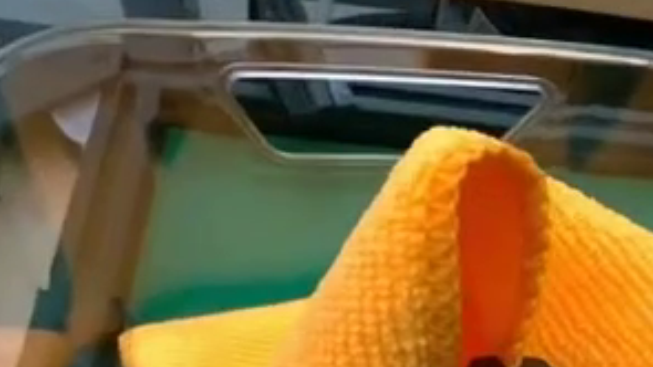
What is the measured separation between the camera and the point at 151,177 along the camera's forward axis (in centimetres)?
26.2

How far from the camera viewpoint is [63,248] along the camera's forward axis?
22.8 cm

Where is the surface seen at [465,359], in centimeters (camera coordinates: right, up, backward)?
(2.1, -2.6, -10.2)

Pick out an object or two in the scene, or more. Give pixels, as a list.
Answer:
- clear tub (40, 155)

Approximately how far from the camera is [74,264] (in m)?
0.229

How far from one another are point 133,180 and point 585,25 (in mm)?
228

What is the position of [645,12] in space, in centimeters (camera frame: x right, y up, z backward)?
(15.9, 8.5, -35.0)

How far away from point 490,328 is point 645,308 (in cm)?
2.3

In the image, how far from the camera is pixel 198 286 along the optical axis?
24.4cm

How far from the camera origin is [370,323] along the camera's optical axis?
0.095 metres

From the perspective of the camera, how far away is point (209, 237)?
0.825 ft

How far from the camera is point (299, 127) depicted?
27.6 cm

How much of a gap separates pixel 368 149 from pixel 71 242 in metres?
0.110

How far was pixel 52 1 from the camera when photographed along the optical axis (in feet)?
1.069

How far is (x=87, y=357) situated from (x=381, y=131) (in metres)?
0.130
